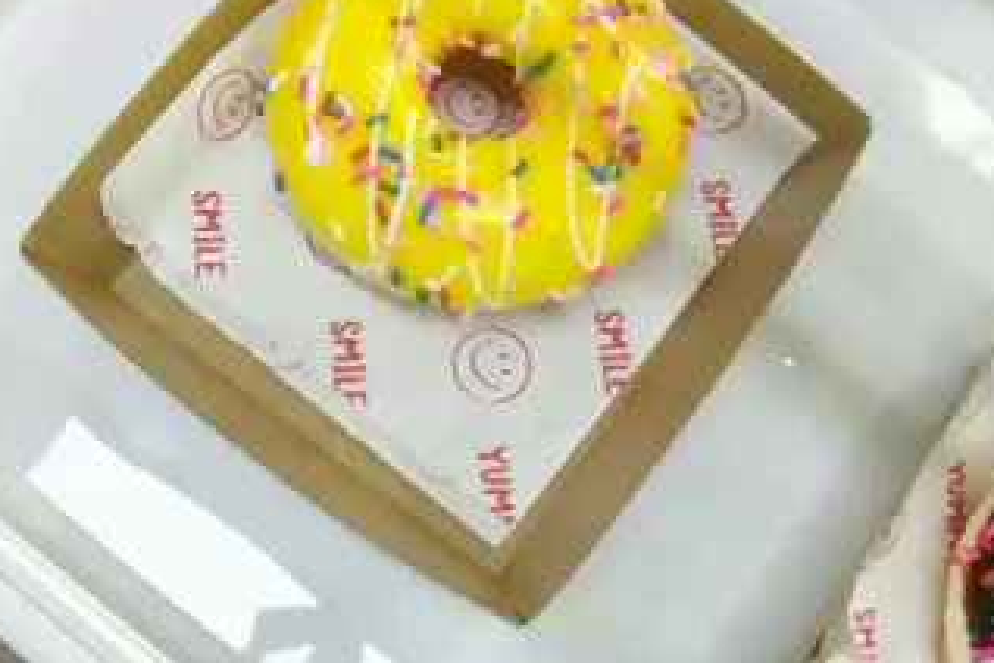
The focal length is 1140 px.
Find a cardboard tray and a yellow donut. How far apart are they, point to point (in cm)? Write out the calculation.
Cardboard tray: pixel (511, 573), depth ≈ 23.8 cm
Yellow donut: pixel (523, 214), depth ≈ 22.9 cm
Gap in the image plane ≈ 7.4 cm
Depth gap = 23.8 - 22.9 = 0.9 cm
Straight-line distance = √(gap in the image plane² + depth gap²) = √(7.4² + 0.9²) = 7.5 cm
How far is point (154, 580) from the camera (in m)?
0.239
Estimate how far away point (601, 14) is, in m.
0.234
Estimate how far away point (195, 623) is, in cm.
23.8
